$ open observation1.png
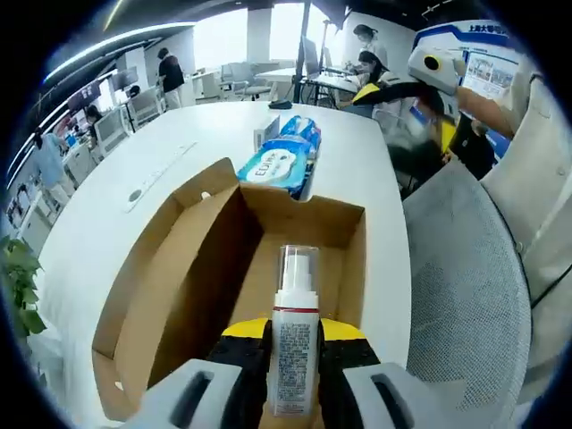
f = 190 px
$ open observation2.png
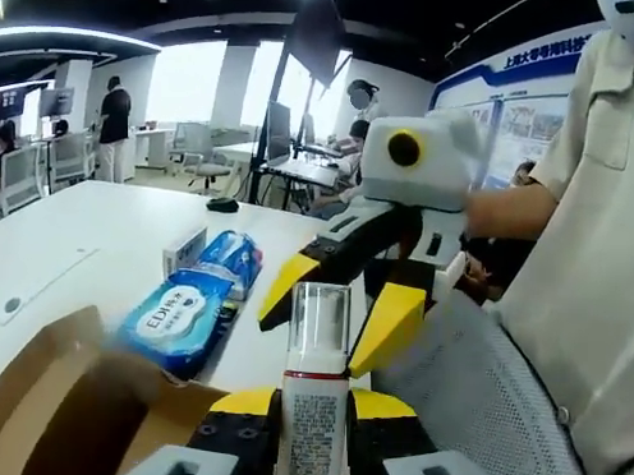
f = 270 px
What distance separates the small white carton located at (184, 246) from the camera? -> 41.3 cm.
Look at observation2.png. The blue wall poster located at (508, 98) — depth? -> 170.1 cm.
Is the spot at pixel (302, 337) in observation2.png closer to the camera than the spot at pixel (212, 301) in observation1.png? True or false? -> True.
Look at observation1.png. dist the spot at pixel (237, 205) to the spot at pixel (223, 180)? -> 4.1 cm.
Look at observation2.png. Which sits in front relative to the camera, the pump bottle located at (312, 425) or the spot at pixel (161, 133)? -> The pump bottle located at (312, 425).
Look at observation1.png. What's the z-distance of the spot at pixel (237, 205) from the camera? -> 22.0 cm.
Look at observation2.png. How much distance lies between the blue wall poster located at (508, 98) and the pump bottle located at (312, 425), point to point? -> 268.6 cm.
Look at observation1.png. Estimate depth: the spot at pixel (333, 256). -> 26.5 cm.
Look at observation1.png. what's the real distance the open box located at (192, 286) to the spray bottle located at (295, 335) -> 11.4 cm.
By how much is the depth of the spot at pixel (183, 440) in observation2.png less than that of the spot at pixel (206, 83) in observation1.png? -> 272.3 cm.
